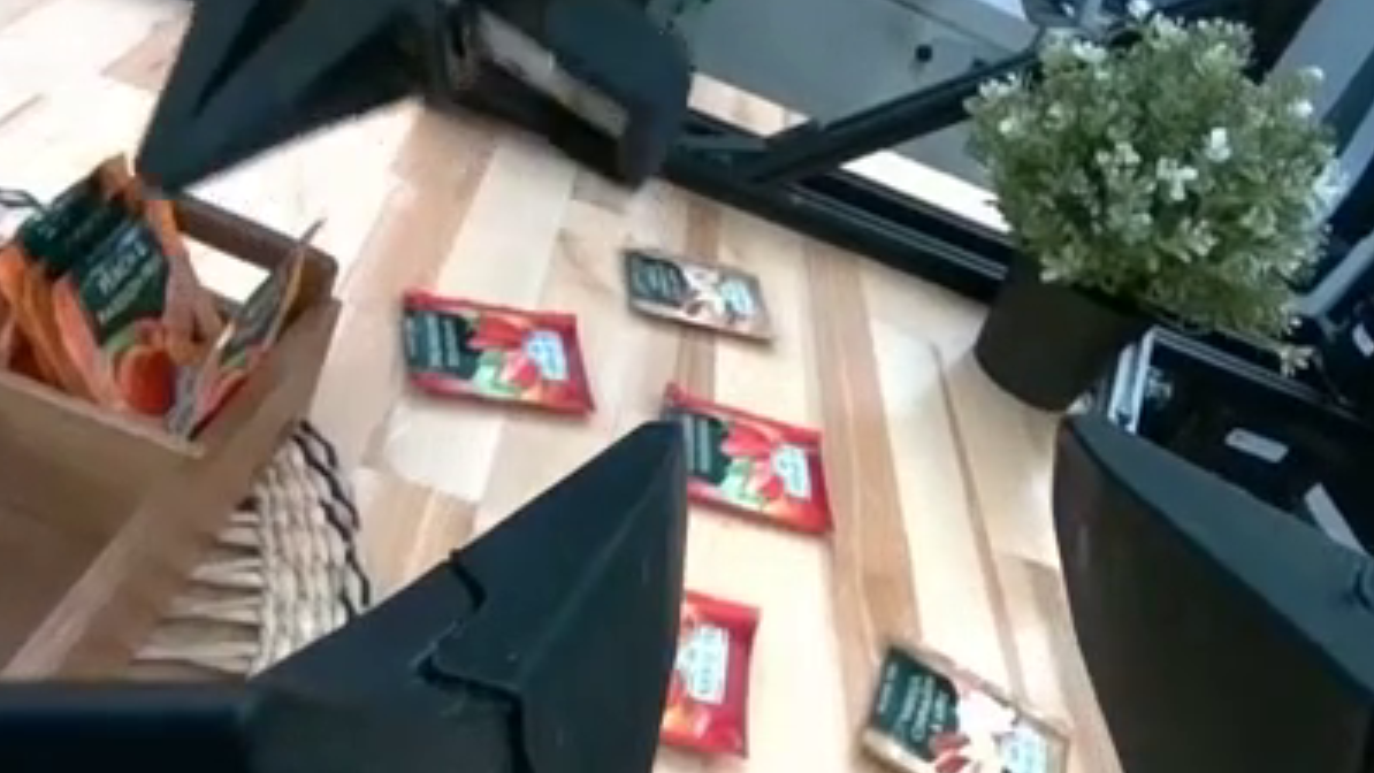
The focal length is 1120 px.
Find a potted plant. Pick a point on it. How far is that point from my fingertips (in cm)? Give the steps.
Where the fingertips would meet: at (880, 476), depth ≈ 11.0 cm
Potted plant: at (1154, 167), depth ≈ 53.1 cm
Ahead = object depth - fingertip depth = 53.1 - 11.0 = 42.1 cm
Right of the fingertips ≈ 16.9 cm
Down from the fingertips ≈ -7.3 cm
Distance = sqrt(ahead^2 + right^2 + down^2) = sqrt(42.1^2 + 16.9^2 + (-7.3)^2) = 45.9 cm
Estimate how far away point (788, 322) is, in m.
0.591
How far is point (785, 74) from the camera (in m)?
3.244
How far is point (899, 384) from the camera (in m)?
0.587
